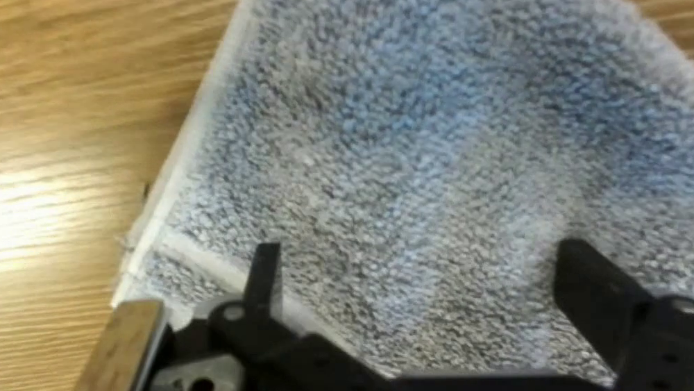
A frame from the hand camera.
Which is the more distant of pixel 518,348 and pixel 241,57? Pixel 518,348, by depth.
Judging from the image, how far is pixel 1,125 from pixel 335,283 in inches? It's about 4.9 inches.
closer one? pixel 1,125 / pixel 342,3 pixel 342,3
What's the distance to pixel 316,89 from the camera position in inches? Looks like 5.9 inches.
